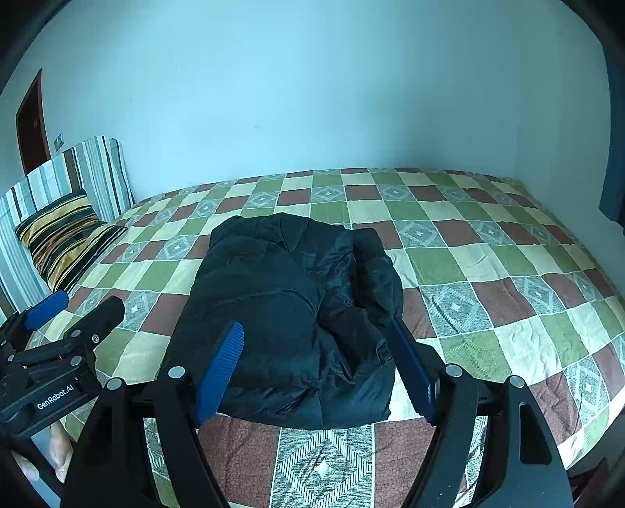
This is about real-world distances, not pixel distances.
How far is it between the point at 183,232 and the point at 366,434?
65.1cm

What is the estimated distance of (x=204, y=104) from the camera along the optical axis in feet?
2.383

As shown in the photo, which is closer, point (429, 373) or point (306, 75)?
point (429, 373)

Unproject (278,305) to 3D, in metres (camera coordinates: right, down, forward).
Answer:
(-0.038, 0.045, 0.247)

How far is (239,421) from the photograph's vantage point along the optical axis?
219 mm

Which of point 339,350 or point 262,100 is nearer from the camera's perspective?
point 339,350

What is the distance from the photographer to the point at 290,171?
2.904 ft

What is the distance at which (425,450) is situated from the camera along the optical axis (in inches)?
6.71

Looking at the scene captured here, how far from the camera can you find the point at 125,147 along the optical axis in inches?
32.47

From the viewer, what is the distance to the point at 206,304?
26.2 centimetres

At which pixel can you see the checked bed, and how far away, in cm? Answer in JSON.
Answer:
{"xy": [508, 274], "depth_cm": 35.5}

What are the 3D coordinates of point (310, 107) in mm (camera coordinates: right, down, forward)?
(-16, -552, 732)

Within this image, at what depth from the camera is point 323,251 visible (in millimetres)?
325

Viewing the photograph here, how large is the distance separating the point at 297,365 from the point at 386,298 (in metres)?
0.124

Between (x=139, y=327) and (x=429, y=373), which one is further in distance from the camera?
(x=139, y=327)

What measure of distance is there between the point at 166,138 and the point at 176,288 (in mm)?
803

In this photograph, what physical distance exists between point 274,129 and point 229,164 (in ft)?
0.775

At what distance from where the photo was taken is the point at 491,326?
11.02 inches
